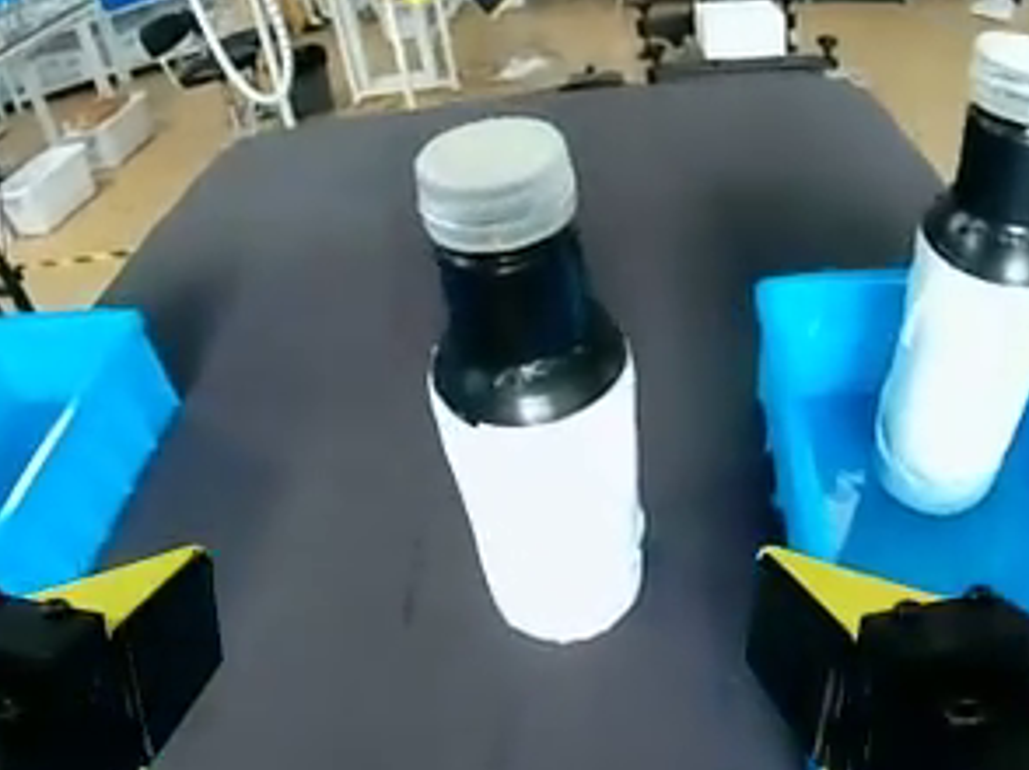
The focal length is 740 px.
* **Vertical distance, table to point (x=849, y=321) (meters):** 0.049
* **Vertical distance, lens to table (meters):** 0.274
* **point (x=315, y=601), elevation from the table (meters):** 0.000
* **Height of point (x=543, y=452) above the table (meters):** 0.115
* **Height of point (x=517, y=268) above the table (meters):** 0.170
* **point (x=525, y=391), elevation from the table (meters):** 0.135
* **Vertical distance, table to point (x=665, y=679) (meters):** 0.000
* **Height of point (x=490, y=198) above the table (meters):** 0.191
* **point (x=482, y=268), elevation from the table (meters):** 0.172
